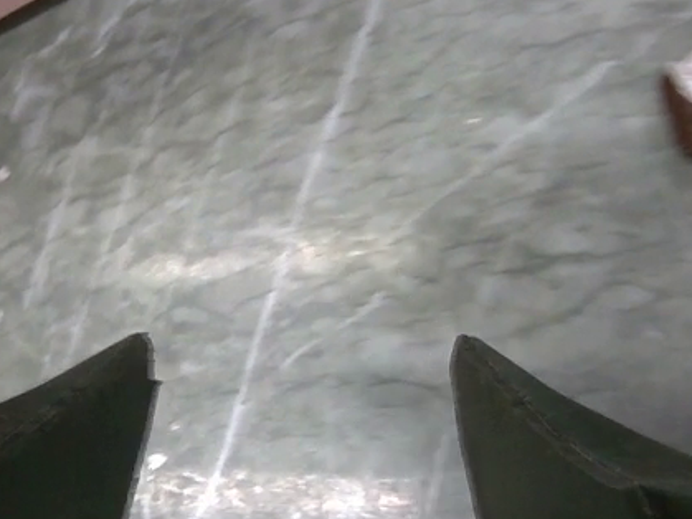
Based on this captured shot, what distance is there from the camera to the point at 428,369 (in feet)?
0.727

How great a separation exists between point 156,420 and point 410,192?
0.429ft

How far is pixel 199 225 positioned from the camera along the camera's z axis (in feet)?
0.823

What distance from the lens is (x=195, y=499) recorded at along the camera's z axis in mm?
242

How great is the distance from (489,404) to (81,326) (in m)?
0.200

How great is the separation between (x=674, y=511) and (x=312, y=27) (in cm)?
22.2

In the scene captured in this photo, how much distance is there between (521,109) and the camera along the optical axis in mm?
220

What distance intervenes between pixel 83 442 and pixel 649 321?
0.170 m

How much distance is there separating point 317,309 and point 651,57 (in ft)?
0.452

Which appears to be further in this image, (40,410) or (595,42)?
(595,42)

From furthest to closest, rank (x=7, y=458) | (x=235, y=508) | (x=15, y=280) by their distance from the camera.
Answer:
(x=15, y=280) > (x=235, y=508) > (x=7, y=458)

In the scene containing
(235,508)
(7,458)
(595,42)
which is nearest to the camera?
(7,458)

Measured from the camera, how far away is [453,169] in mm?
225

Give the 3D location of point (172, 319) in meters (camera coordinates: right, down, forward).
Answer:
(-0.068, 0.024, 0.250)

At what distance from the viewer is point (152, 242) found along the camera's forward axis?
25.6 cm

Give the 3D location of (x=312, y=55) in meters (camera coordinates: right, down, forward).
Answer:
(-0.012, -0.076, 0.243)

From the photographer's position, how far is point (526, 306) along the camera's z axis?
0.704ft

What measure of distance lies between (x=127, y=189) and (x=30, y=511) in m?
0.191

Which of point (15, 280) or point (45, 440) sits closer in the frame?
point (45, 440)

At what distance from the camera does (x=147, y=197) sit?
258mm

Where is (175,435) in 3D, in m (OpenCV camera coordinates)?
(-0.065, 0.068, 0.246)

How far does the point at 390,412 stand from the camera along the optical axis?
22.4 centimetres

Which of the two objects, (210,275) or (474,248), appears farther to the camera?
(210,275)
